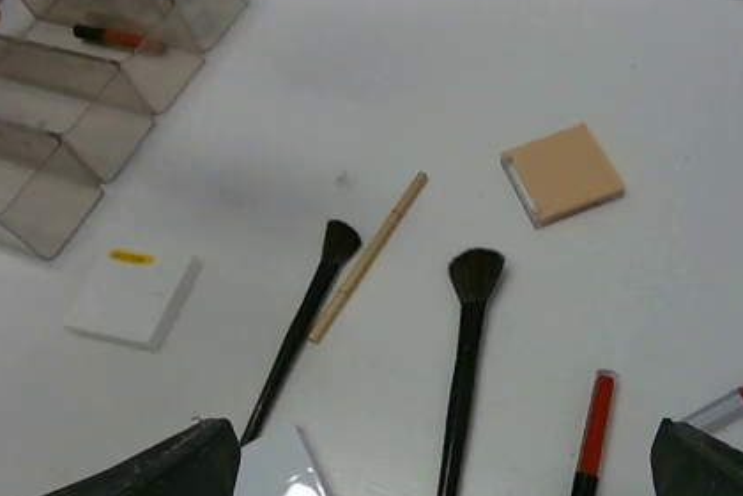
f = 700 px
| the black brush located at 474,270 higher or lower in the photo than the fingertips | Higher. |
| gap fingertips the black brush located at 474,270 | 31.7 centimetres. |
